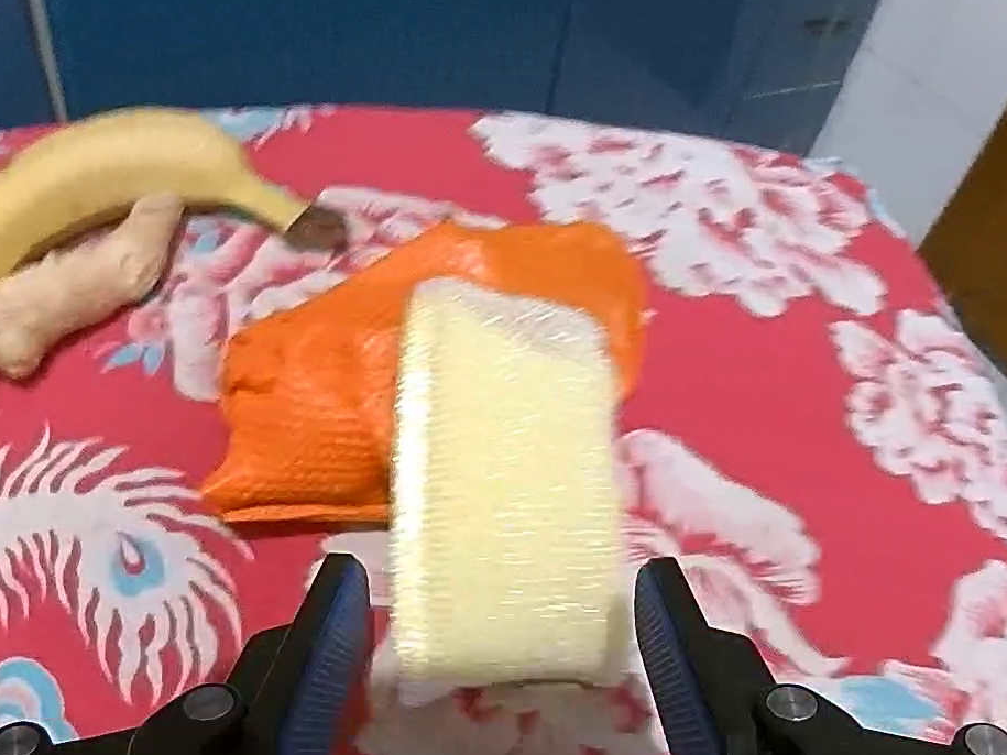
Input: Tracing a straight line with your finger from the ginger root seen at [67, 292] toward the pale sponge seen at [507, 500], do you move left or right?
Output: right
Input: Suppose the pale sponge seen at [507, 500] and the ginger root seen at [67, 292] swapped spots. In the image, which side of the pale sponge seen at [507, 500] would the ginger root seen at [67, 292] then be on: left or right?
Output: right
